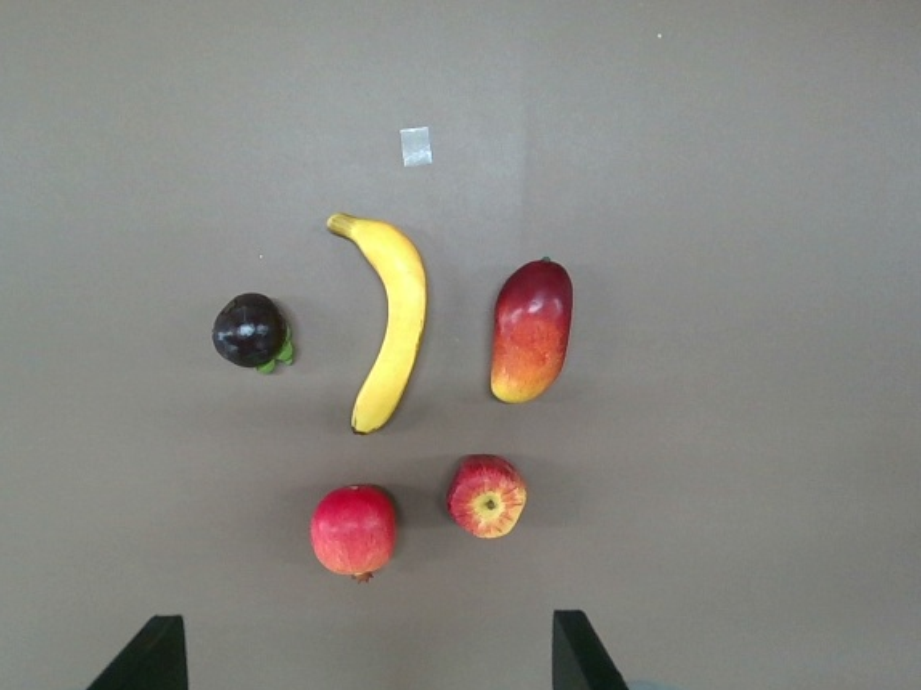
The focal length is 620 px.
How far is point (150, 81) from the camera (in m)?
0.52
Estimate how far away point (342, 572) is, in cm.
54.3
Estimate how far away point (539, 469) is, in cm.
58.0
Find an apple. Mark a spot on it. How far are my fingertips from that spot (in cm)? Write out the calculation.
Where the fingertips would meet: pixel (373, 627), depth ~ 16.4 cm
Apple: pixel (488, 493), depth ~ 52.7 cm
Forward = object depth - fingertip depth = 52.7 - 16.4 = 36.3 cm
Right of the fingertips ~ 7.5 cm
Down from the fingertips ~ 2.4 cm
Total distance = sqrt(forward**2 + right**2 + down**2) = sqrt(36.3**2 + 7.5**2 + 2.4**2) = 37.1 cm
